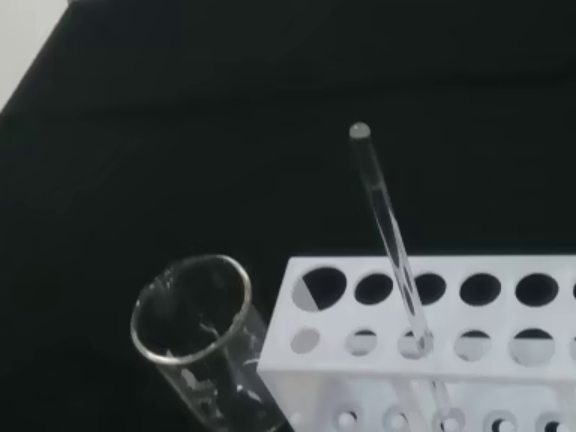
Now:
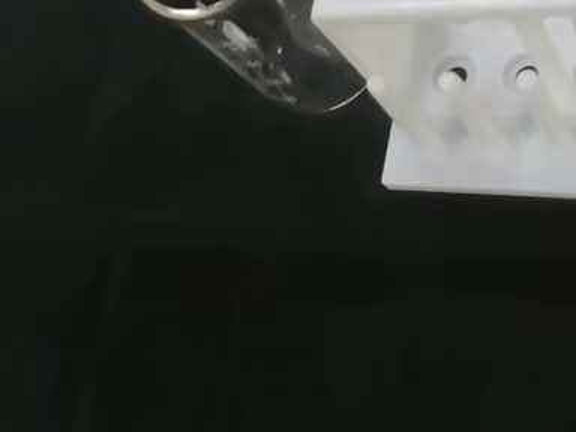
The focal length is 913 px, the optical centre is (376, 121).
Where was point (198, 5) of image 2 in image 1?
[169, 355]
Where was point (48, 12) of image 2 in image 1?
[28, 349]
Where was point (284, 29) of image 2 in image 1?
[228, 378]
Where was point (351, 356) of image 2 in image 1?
out of view
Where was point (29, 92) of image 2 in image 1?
[2, 414]
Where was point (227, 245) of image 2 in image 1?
out of view
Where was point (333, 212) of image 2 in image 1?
out of view
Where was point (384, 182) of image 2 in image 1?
out of view
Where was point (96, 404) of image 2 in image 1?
out of view
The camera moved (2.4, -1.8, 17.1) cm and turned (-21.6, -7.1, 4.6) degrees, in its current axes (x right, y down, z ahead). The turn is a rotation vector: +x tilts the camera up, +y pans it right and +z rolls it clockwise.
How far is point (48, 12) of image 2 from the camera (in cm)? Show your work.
Match in image 1: (28, 349)
Lens distortion: small
With the camera's turn undone = (28, 349) rotated by (21.6, 7.1, -4.6) degrees = (165, 19)
Shift in x = 165 - 48 = 117 px
Pixels from centre = 165 - 376 = -211 px
Depth = (focal length * move right - pixels from centre * move ahead) / shift = (913 * 2.4 - (-211) * 17.1) / 117 = (2191.2 - (-3608.1)) / 117 = 5799.3 / 117 = 49.6 cm
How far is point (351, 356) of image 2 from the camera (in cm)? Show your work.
Match in image 1: out of view, so can't triangulate
Depth by eye ~ 35.2 cm
